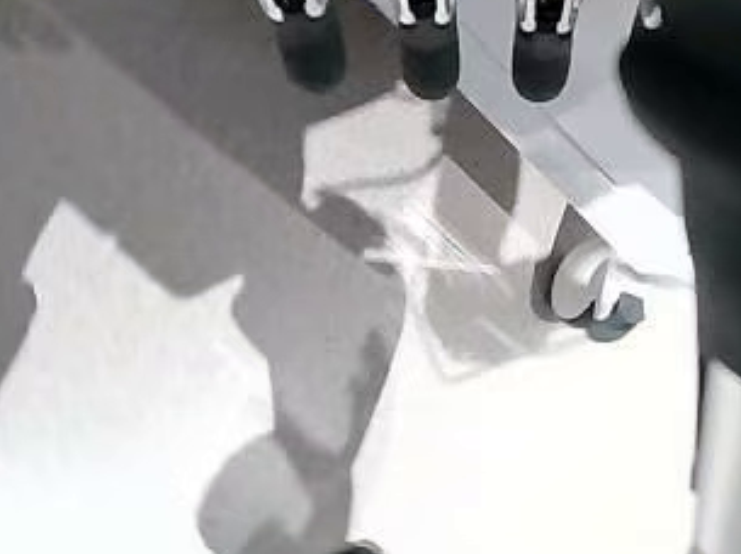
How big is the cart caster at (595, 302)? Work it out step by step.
Real size ≈ 10.1 cm
Edge pixels: (564, 255), (619, 338)
Size in pixels = sqrt((619 - 564)^2 + (338 - 255)^2) = 100 px
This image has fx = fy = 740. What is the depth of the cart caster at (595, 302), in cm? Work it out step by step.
Depth = focal length * real size / size in pixels = 740 * 10.1 / 100 = 74.7 cm
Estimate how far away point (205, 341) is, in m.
0.66
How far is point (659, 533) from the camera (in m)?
0.88
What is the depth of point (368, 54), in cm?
71.7
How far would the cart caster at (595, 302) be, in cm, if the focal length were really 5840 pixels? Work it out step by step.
Depth = focal length * real size / size in pixels = 5840 * 10.1 / 100 = 589.8 cm
